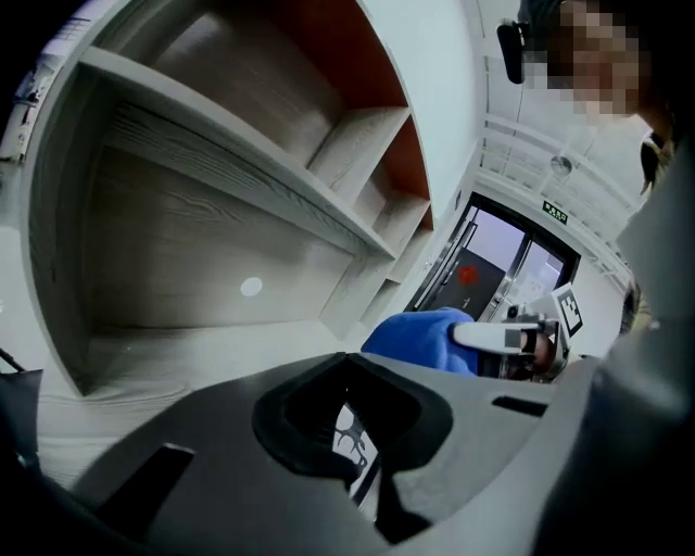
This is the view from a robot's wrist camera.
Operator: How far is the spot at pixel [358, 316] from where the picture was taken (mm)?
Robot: 516 mm from the camera.
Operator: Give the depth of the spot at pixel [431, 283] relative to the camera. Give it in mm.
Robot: Approximately 2669 mm.
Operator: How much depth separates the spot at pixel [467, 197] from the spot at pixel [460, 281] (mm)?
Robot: Approximately 1802 mm.
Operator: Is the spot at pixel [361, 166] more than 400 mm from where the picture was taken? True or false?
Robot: False
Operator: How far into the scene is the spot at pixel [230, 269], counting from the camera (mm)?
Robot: 273 mm from the camera.
